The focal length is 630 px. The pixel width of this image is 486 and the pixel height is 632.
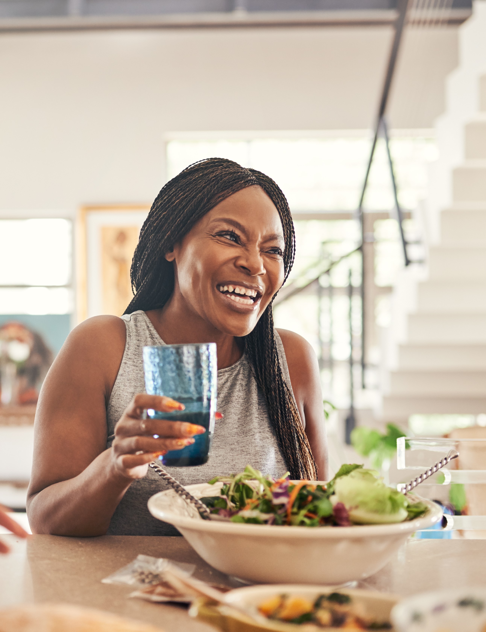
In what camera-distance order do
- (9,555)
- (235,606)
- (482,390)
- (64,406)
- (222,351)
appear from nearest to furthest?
(235,606) < (9,555) < (64,406) < (222,351) < (482,390)

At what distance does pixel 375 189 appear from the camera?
19.5 ft

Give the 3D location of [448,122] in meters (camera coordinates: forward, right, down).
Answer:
(3.81, 1.25, -1.18)

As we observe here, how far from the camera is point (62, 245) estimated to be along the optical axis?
5867 mm

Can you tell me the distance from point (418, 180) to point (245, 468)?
5.39 meters

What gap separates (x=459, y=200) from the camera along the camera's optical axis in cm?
351

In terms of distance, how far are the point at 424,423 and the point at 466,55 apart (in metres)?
3.32

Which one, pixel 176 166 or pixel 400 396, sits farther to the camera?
pixel 176 166

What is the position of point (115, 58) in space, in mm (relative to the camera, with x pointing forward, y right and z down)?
(5789, -1176, -2373)

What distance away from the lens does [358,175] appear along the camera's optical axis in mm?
5918

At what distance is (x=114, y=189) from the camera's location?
5.70 metres

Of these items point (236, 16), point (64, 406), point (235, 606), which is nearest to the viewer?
point (235, 606)

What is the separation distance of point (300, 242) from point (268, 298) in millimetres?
4732

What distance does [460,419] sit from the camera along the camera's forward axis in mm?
5684

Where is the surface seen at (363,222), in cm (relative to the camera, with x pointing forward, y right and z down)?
(427, 82, -64)

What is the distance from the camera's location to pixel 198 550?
742 mm

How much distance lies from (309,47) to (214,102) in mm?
1007

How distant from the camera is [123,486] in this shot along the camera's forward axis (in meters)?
0.91

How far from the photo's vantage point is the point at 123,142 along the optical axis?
225 inches

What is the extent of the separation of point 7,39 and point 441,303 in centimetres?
474

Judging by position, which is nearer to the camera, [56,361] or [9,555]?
[9,555]

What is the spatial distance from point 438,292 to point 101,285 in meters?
3.27

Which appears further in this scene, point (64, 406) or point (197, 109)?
point (197, 109)
